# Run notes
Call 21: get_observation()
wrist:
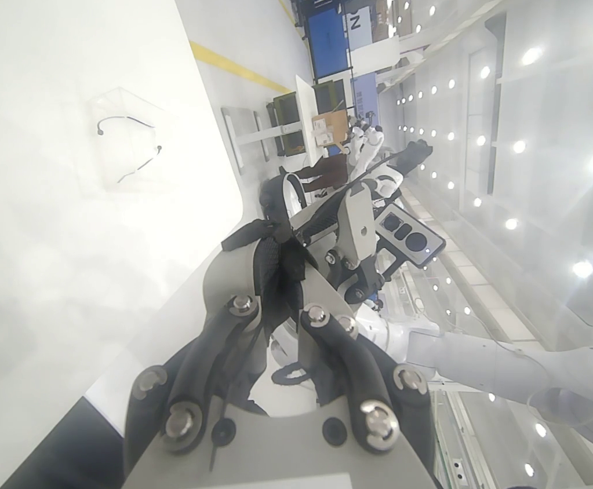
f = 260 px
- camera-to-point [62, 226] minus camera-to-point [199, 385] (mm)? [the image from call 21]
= 155
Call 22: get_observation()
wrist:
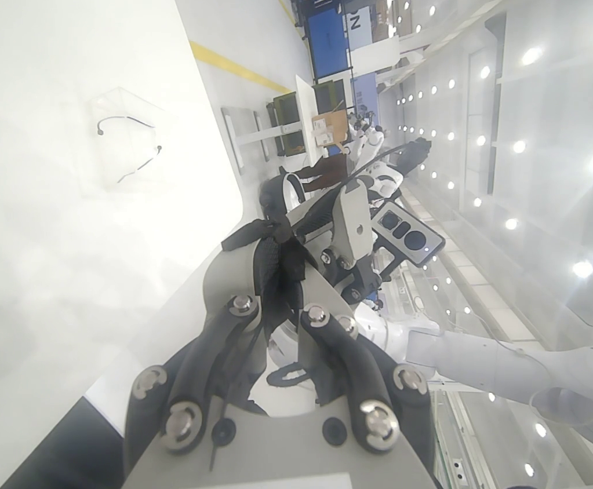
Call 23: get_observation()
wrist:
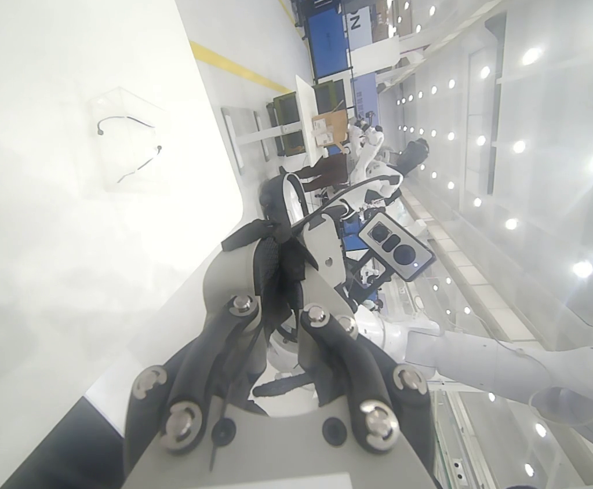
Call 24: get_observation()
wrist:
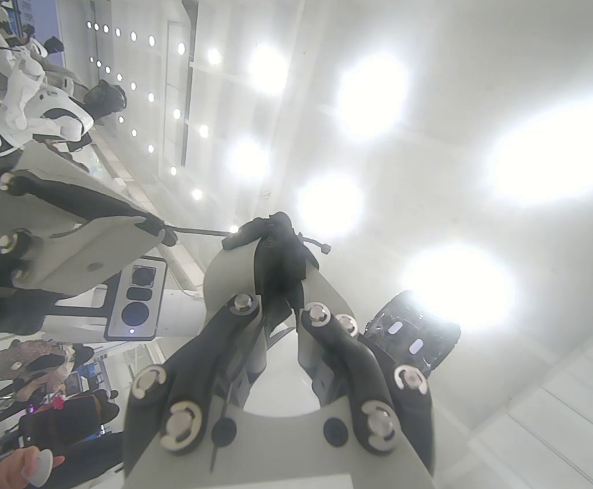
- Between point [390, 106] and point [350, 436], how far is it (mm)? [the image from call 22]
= 7791
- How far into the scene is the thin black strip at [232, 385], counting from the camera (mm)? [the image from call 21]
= 79
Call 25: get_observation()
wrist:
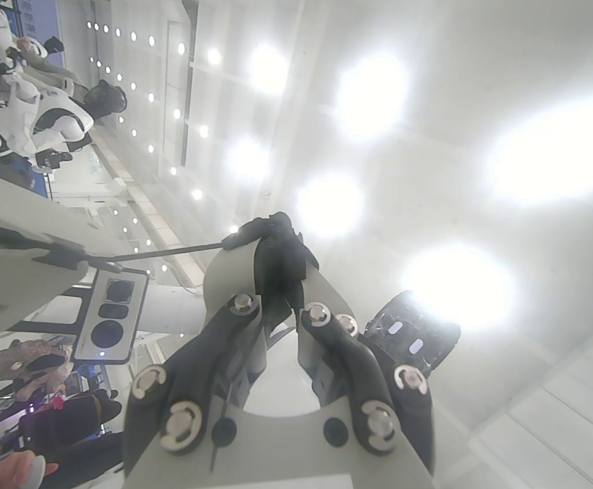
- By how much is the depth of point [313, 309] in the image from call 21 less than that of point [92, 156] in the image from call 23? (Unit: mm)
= 163
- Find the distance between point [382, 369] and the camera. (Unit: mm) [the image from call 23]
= 76
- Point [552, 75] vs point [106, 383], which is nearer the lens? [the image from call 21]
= point [106, 383]
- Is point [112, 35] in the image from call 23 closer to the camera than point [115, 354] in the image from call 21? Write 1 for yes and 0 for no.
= 0
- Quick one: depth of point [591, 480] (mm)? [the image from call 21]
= 3705
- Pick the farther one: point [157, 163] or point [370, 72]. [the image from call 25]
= point [157, 163]
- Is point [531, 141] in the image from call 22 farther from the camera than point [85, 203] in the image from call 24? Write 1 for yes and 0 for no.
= 1
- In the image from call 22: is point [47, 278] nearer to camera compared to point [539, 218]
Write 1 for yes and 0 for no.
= 1
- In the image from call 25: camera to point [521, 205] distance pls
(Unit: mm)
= 3481
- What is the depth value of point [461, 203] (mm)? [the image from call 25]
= 3738
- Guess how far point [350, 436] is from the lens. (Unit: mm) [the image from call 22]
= 61
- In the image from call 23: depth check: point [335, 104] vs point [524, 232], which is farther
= point [524, 232]
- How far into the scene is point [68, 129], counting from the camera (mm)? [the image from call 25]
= 1605
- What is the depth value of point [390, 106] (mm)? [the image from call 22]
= 6623
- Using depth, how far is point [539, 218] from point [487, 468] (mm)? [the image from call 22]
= 4221
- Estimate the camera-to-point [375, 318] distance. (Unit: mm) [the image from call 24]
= 607
